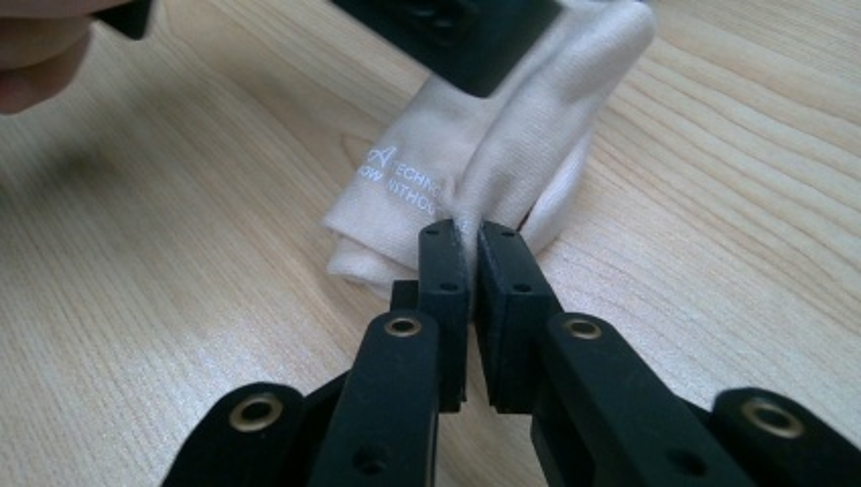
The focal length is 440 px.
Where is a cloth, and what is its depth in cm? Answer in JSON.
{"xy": [476, 159], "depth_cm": 9.4}
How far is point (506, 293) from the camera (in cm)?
7.1
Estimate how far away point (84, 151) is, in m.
0.153
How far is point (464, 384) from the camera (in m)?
0.076
